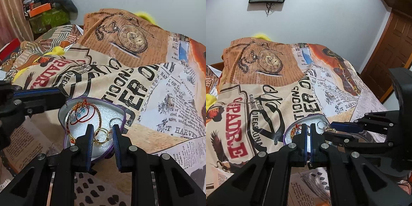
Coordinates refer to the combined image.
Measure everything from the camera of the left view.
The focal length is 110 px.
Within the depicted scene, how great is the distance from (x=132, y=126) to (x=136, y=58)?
27.8cm

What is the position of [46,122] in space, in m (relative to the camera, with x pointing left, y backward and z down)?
(0.105, -0.180, 0.037)

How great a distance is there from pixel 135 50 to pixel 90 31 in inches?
7.26

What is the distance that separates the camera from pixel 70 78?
21.4 cm

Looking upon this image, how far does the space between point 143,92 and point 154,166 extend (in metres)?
0.160

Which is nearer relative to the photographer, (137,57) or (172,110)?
(172,110)

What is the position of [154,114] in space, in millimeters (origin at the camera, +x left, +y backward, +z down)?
(-90, -175, 20)

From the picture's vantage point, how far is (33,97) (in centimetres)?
8.1

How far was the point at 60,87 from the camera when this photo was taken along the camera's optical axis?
20.4cm

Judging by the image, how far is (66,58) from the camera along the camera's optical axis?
0.362 m

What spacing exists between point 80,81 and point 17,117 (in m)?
0.163

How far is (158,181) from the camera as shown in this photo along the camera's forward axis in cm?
5.4

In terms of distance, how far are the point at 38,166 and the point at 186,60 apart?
0.545 metres

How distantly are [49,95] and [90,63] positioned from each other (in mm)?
291

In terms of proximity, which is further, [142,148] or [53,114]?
[53,114]

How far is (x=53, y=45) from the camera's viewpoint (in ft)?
2.221

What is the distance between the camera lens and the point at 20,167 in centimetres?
12.0

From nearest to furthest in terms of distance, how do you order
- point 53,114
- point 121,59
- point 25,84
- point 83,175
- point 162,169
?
point 162,169
point 83,175
point 53,114
point 25,84
point 121,59

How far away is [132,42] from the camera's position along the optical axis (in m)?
0.354

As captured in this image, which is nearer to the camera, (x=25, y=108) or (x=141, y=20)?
(x=25, y=108)

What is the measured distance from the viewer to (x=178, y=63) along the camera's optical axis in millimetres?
240

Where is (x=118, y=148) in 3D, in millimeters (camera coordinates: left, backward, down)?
(-13, -80, 36)

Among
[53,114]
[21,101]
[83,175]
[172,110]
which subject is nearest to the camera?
[21,101]
